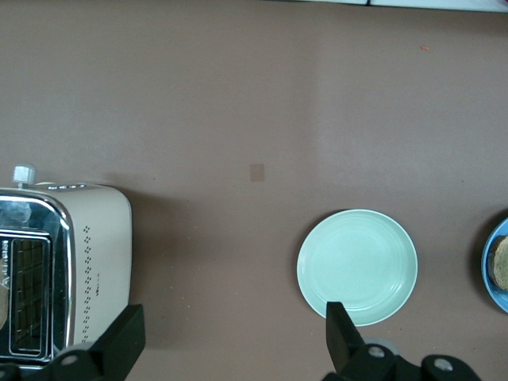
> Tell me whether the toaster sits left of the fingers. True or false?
true
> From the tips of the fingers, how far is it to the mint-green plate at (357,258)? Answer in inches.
15.8
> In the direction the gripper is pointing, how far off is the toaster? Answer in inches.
7.4
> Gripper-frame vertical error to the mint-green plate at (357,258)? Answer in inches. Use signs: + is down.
3.1
